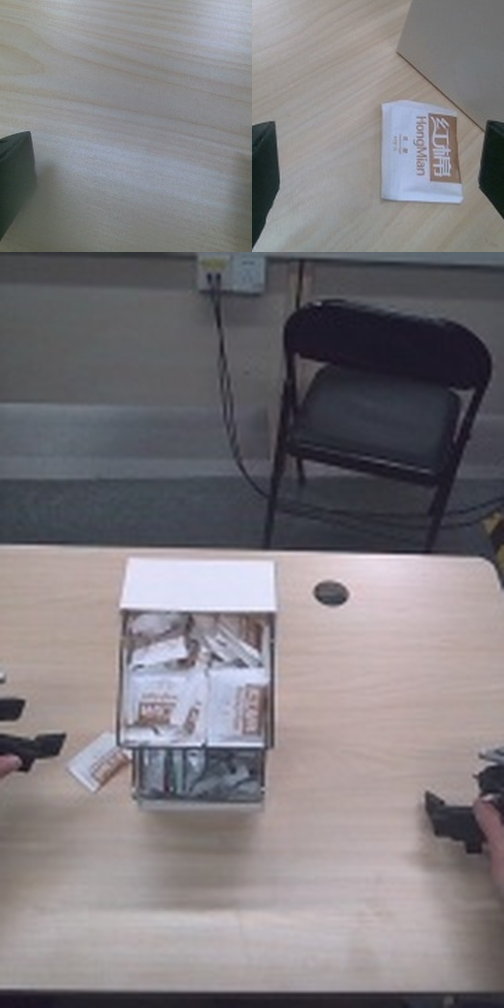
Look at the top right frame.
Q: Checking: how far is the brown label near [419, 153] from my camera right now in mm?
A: The brown label near [419, 153] has a depth from the camera of 187 mm.
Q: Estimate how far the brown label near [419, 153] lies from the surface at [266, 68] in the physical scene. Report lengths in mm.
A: The brown label near [419, 153] lies at a distance from the surface at [266, 68] of about 117 mm.
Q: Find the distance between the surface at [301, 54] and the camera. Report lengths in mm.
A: The range from the camera to the surface at [301, 54] is 213 mm.
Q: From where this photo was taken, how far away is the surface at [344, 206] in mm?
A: The picture puts the surface at [344, 206] at a depth of 168 mm.
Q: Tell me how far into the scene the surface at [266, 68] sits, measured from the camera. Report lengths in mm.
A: The distance between the lens and the surface at [266, 68] is 202 mm.
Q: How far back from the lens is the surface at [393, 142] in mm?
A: The surface at [393, 142] is at a depth of 188 mm.
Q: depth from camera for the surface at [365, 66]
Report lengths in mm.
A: The surface at [365, 66] appears at a camera distance of 219 mm.
